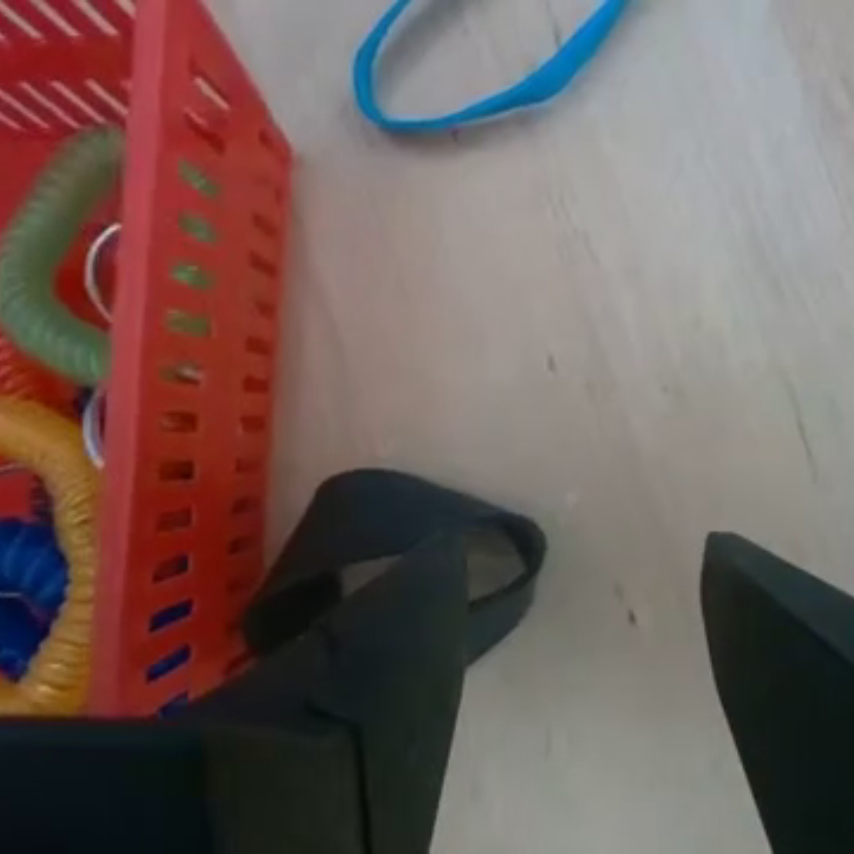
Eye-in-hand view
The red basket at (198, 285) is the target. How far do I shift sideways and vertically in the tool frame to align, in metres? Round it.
0.06 m to the left, then 0.04 m up
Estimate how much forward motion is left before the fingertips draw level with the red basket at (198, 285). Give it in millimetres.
13 mm
